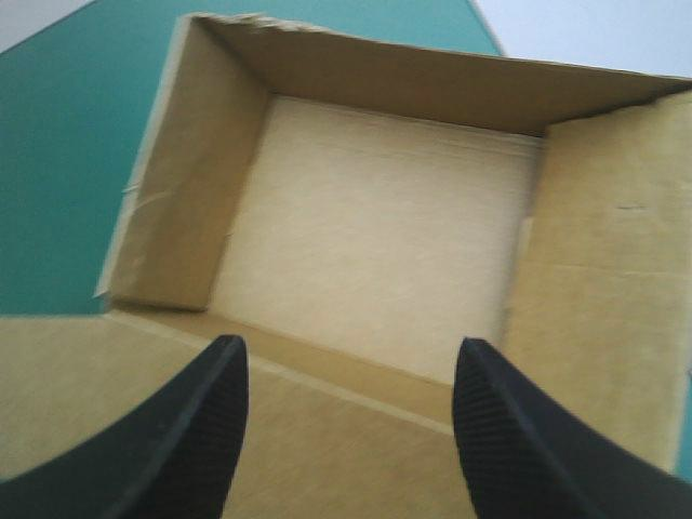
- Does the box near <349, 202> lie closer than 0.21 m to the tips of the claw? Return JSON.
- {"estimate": false}
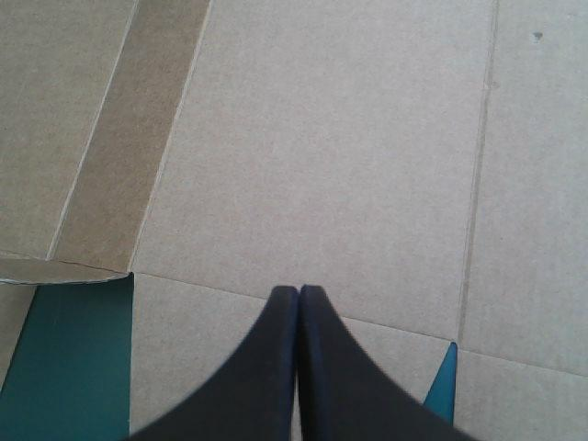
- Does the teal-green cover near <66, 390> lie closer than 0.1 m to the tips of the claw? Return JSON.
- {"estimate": false}
